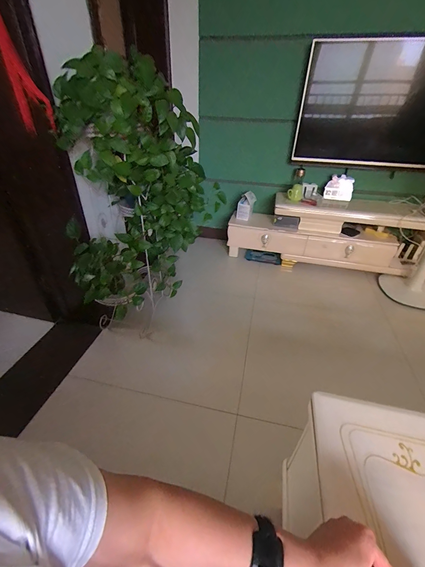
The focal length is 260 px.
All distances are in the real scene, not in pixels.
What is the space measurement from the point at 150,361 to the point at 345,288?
143.0 centimetres

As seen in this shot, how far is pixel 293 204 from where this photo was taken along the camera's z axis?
1.83m

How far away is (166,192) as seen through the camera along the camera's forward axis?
113.2 centimetres

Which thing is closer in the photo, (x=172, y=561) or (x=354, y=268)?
(x=172, y=561)

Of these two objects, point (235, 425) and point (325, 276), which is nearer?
point (235, 425)

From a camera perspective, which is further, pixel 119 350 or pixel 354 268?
pixel 354 268

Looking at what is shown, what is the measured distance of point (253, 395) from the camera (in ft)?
4.79

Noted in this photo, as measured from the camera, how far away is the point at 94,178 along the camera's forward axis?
3.241ft

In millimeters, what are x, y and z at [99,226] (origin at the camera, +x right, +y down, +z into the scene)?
(-569, -284, 1299)

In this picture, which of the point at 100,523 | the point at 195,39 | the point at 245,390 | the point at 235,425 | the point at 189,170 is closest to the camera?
the point at 100,523

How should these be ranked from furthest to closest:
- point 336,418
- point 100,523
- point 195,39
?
1. point 195,39
2. point 336,418
3. point 100,523

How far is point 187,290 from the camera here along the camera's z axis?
2219 millimetres

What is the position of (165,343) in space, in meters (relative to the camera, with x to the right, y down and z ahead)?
(-0.261, 0.329, 1.426)

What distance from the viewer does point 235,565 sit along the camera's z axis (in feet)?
0.91

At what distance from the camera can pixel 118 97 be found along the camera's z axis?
2.594 ft

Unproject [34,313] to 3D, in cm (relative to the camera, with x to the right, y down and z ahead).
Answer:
(-93.7, 15.5, 136.2)

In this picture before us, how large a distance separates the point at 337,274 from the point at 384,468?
1585 mm

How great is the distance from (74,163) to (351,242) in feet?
5.72

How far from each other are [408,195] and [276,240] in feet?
3.01

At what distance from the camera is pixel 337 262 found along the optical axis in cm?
189.2

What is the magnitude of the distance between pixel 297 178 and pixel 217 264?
87.9cm

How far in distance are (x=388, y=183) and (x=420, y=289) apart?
2.488ft

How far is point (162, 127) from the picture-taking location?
0.94 meters
